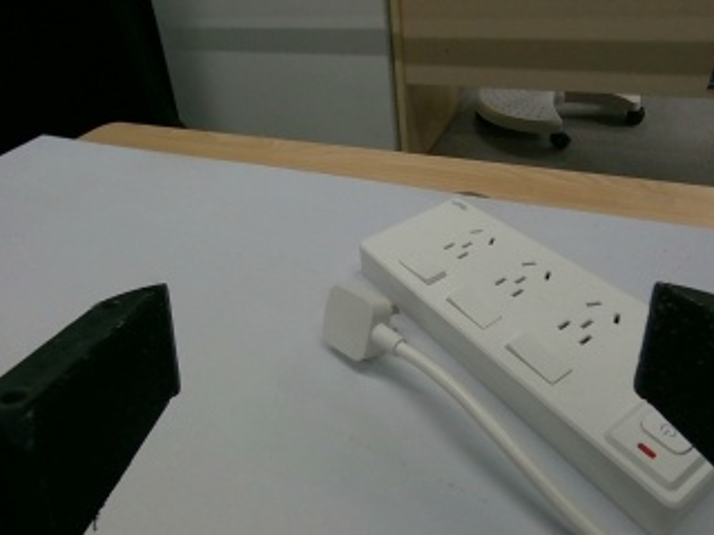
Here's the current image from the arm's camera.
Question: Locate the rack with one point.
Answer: No rack visible.

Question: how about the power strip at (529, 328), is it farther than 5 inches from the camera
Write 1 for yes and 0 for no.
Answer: 1

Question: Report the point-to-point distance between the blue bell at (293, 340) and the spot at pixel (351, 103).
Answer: Can't see any blue bell.

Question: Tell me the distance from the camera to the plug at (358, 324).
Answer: Approx. 10.1 inches.

